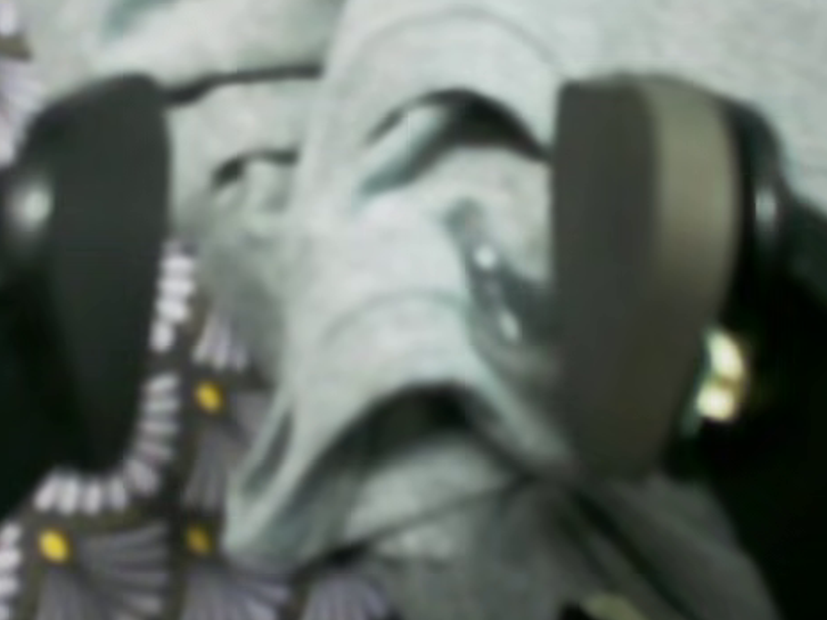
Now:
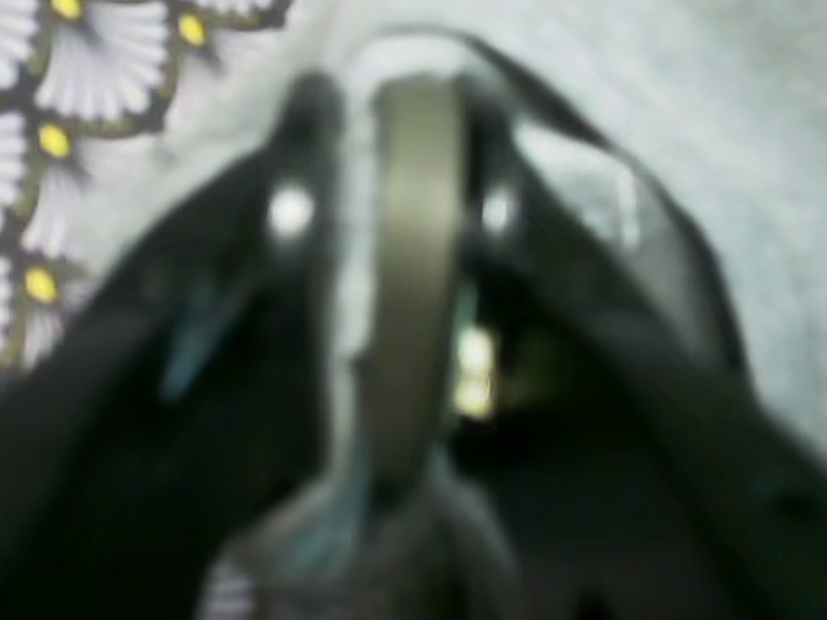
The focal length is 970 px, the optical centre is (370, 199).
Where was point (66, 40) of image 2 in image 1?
out of view
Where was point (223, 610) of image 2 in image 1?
[150, 423]
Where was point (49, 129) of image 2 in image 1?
out of view
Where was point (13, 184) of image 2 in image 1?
out of view
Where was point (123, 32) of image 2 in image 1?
out of view
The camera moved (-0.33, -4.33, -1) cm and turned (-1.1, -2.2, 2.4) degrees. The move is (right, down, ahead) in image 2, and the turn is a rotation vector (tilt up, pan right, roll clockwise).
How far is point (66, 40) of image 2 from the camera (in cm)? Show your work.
Match in image 1: out of view, so can't triangulate
Depth ≈ 19.3 cm
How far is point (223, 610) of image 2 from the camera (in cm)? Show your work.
Match in image 1: (150, 423)
Lens distortion: small
With the camera's turn undone = (150, 423) rotated by (1.1, 2.2, -2.4) degrees = (199, 410)
Disparity in y = 410 - 610 = -200 px
Pixels from centre = 410 - 199 = 211 px
Depth = (focal length × move down - pixels from centre × move ahead) / disparity = (970 × (-4.33) - 211 × (-1)) / (-200) = (-4200.1 - (-211)) / (-200) = -3989.1 / (-200) = 19.9 cm
